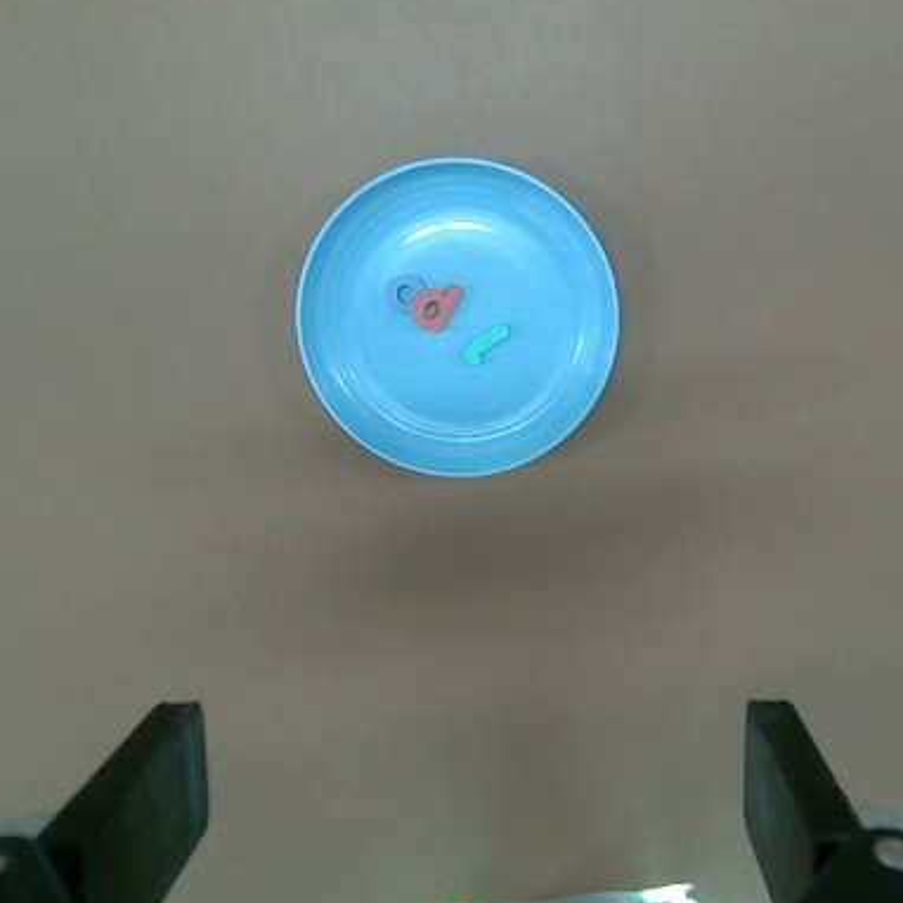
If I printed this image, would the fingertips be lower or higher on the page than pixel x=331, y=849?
Higher
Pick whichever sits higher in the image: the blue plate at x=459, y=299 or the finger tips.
The blue plate at x=459, y=299
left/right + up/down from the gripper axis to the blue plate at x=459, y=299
Left by 3.9 centimeters / up by 7.3 centimeters
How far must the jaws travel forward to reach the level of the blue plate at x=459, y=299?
Approx. 42.4 centimeters
